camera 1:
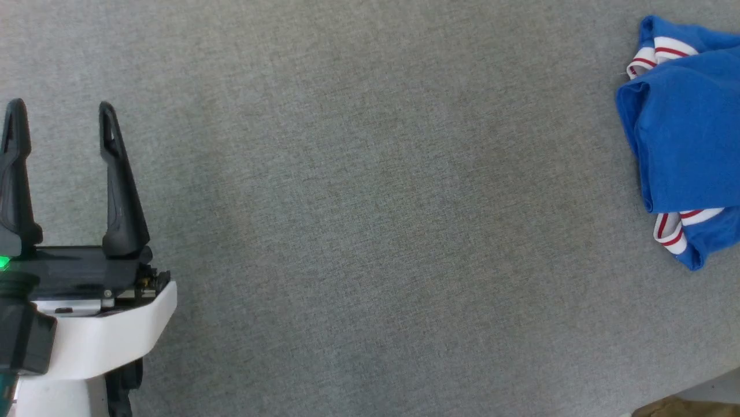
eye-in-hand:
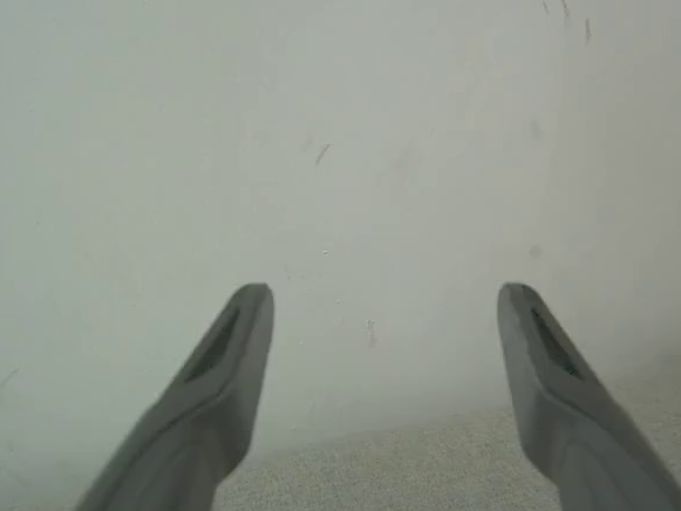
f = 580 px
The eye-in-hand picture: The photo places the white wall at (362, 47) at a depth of 327 millimetres.
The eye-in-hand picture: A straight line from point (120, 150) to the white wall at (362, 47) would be 145 millimetres long.
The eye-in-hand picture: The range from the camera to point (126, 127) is 318 millimetres.
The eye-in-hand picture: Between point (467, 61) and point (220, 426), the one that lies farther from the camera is point (467, 61).
